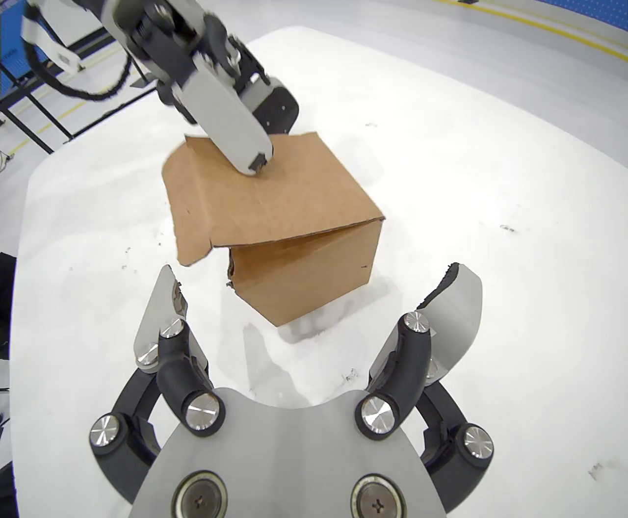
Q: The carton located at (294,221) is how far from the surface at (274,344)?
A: 10.6 centimeters
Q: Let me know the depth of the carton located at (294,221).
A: 10.6 centimeters
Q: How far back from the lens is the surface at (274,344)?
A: 17.4 centimeters
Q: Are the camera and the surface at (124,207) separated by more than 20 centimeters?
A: Yes
